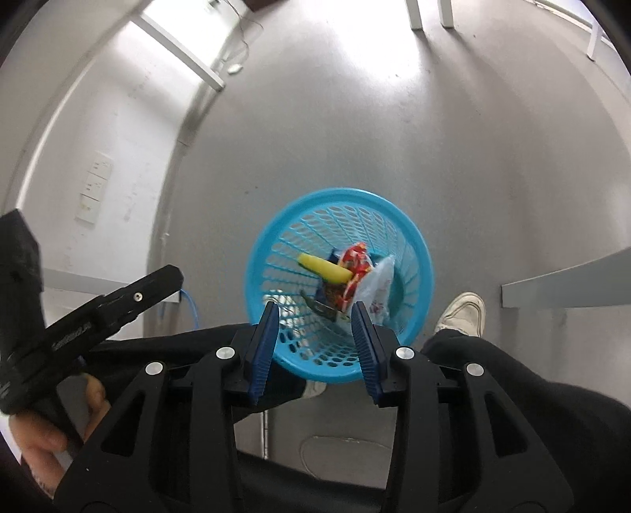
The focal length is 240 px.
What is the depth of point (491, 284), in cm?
39.9
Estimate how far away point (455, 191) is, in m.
0.470
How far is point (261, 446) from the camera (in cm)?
49.0
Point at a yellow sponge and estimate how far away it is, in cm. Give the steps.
Pixel: (331, 273)
Edges: (297, 258), (349, 280)
Size in the image = sqrt((349 - 297)^2 + (280 - 258)^2) = 56 px
Actual size ≈ 10.1 cm
Distance from the camera = focal length * actual size / size in the image = 240 * 10.1 / 56 = 43.3 cm
